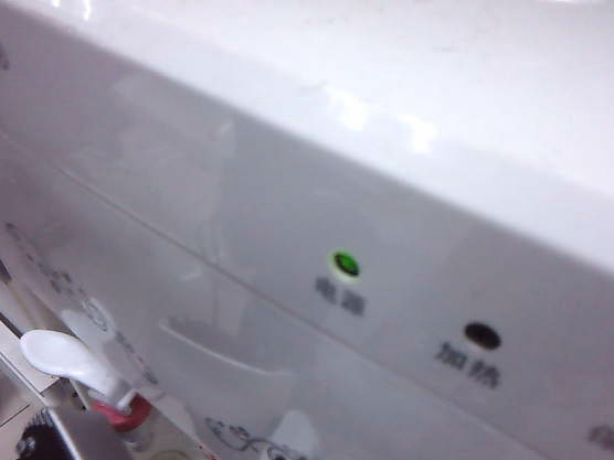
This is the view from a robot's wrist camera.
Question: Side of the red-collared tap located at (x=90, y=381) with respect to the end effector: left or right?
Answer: left

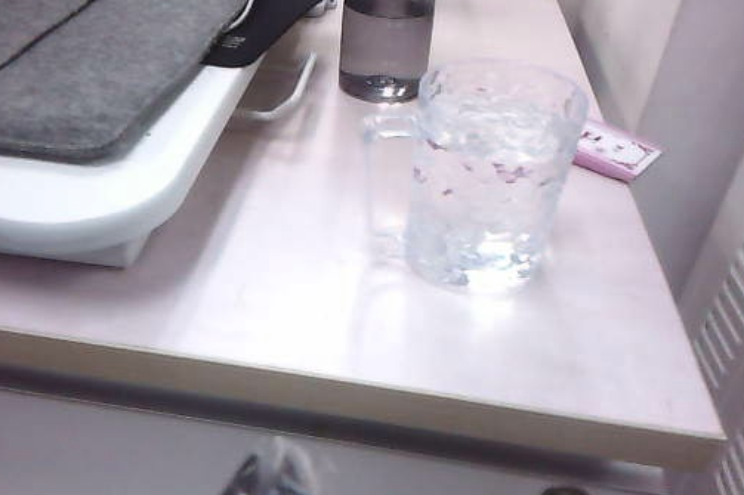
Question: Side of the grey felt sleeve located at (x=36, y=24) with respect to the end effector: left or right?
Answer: left

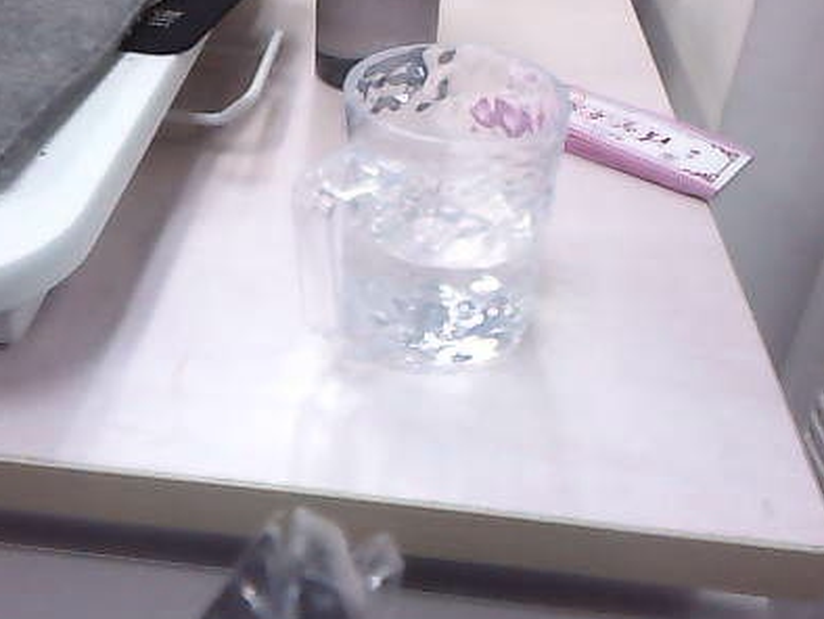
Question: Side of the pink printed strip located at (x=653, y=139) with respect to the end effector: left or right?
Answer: right

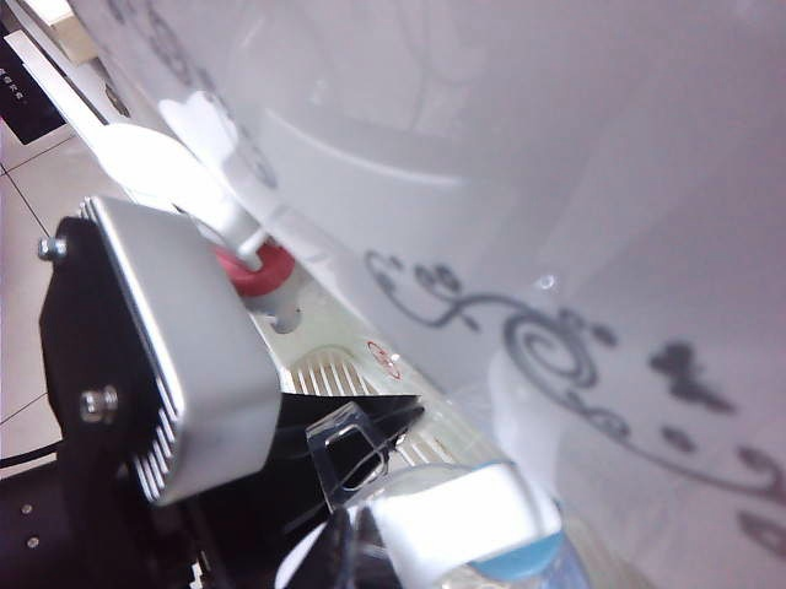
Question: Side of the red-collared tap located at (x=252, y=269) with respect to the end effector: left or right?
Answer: left

